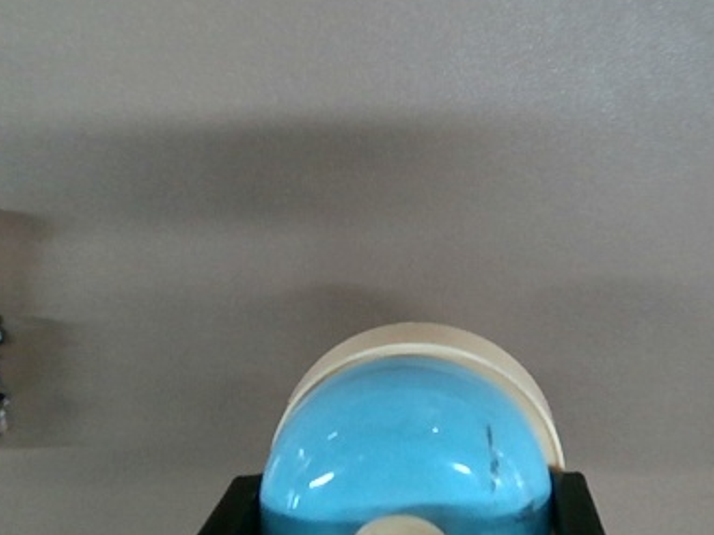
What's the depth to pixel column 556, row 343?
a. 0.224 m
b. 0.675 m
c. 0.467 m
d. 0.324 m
a

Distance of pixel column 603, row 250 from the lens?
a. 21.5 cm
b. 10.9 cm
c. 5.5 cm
a

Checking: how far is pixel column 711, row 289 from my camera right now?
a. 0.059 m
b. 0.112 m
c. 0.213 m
c

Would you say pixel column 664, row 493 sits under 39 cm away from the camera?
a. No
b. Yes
b

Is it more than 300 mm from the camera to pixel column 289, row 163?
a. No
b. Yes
a

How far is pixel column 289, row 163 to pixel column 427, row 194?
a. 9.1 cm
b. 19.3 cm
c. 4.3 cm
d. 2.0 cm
c

